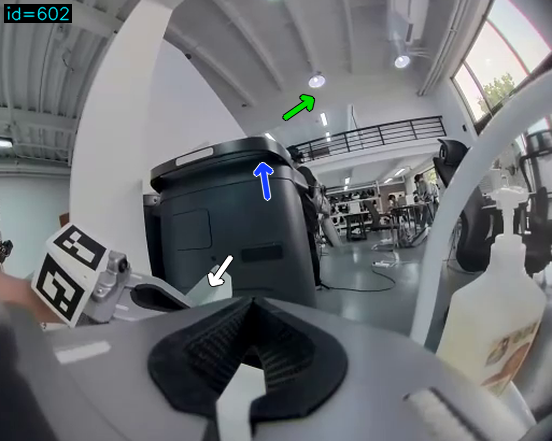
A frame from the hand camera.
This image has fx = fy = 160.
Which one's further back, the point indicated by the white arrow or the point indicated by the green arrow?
the point indicated by the green arrow

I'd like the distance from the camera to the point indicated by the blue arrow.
around 0.46 m

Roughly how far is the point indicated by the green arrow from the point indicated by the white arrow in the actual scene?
around 6.28 m

